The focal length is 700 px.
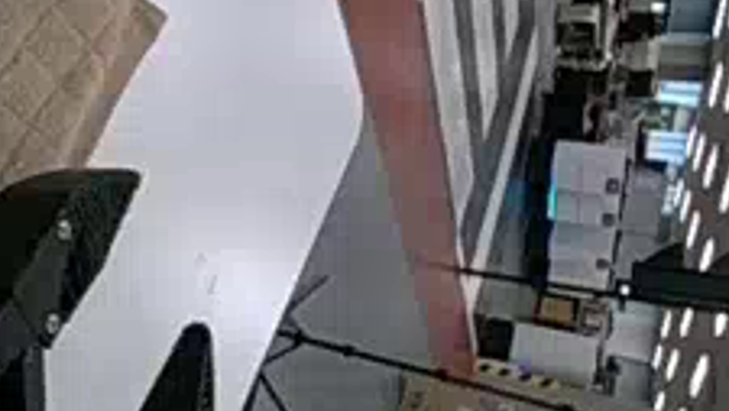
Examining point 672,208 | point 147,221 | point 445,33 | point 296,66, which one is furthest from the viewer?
point 672,208

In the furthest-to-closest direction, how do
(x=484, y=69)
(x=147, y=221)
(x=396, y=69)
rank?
(x=484, y=69) > (x=396, y=69) > (x=147, y=221)

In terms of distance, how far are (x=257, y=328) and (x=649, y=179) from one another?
12.060 metres

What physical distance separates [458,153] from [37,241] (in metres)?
5.233

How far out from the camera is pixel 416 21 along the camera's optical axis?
3971mm

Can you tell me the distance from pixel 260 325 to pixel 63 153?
0.338m

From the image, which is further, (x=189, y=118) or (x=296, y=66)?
(x=296, y=66)

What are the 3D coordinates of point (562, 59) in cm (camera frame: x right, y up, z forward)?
(227.7, 172.8, 862.2)

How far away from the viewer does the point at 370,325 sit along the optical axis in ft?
13.154

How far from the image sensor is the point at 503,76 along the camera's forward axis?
643.7cm

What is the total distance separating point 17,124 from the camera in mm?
321

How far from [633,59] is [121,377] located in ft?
36.053

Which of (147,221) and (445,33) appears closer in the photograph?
(147,221)

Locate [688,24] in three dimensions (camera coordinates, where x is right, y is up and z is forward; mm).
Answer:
(5694, 3265, 13351)

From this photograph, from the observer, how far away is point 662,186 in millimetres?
11764

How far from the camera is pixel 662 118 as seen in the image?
1279.3 cm

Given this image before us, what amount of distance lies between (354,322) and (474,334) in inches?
131.40

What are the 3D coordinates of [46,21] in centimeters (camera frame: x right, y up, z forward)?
(-16.0, 9.3, 33.0)

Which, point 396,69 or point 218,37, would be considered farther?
point 396,69

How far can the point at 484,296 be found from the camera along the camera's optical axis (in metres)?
6.888

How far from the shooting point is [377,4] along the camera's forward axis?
3359 millimetres

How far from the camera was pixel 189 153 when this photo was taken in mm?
494

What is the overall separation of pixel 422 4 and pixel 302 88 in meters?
3.515
